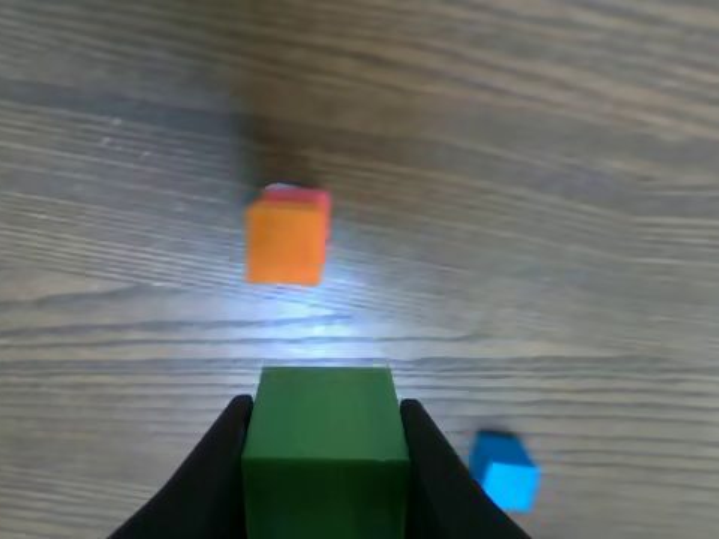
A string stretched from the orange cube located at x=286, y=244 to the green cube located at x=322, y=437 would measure 12 cm.
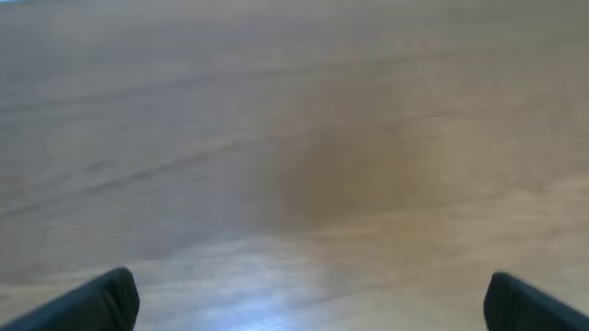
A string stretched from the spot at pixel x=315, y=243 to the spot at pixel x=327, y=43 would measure 27 cm.
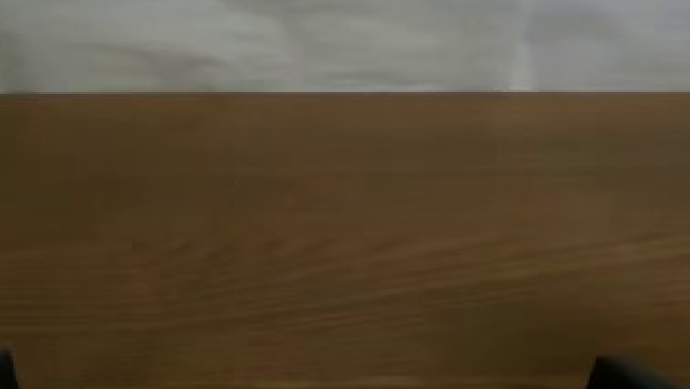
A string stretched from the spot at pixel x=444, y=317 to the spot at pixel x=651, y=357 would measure 11 cm.
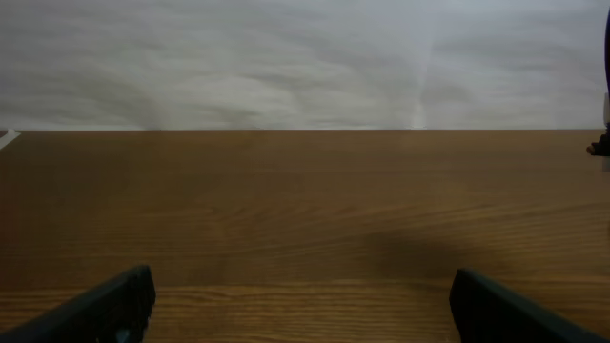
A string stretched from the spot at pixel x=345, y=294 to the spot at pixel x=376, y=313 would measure 3 cm.
